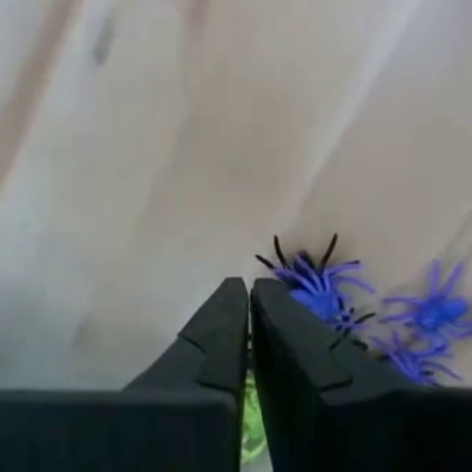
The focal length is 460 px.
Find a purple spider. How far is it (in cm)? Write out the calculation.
Location: (413, 364)
Edge pixels: (373, 343), (459, 378)
Span in pixels = sqrt((459 - 373)**2 + (378 - 343)**2) = 93 px
Real span ~ 3.1 cm
Depth = focal length * real span / span in pixels = 460 * 3.1 / 93 = 15.3 cm
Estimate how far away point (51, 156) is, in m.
0.145
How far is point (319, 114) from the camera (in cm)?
13.6
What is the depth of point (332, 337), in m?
0.075
